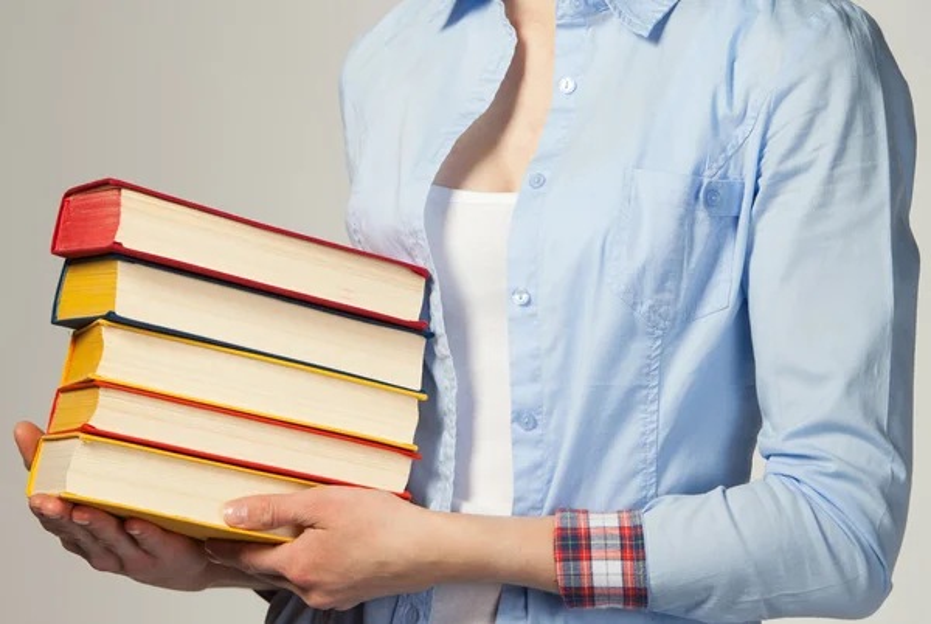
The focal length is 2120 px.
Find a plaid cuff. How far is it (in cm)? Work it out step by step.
Location: (601, 559)
Opposite edges: (573, 509), (627, 607)
Size in the image = √((627 - 573)² + (607 - 509)²) = 112 px
Physical size ≈ 7.4 cm
Distance from the camera = focal length × physical size / size in the image = 2120 × 7.4 / 112 = 140.1 cm
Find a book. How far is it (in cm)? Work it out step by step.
Location: (235, 250)
Opposite edges: (61, 207), (421, 297)
Size in the image = √((421 - 61)² + (297 - 207)²) = 371 px
Physical size ≈ 25.1 cm
Distance from the camera = focal length × physical size / size in the image = 2120 × 25.1 / 371 = 143.4 cm
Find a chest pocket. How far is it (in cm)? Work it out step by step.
Location: (674, 246)
Opposite edges: (660, 329), (688, 176)
Size in the image = √((688 - 660)² + (329 - 176)²) = 156 px
Physical size ≈ 10.7 cm
Distance from the camera = focal length × physical size / size in the image = 2120 × 10.7 / 156 = 145.4 cm
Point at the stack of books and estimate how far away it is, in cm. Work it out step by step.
Location: (222, 364)
Opposite edges: (55, 320), (421, 385)
Size in the image = √((421 - 55)² + (385 - 320)²) = 372 px
Physical size ≈ 25.0 cm
Distance from the camera = focal length × physical size / size in the image = 2120 × 25.0 / 372 = 142.5 cm
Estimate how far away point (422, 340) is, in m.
1.49
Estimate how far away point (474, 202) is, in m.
1.53
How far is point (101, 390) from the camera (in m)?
1.39
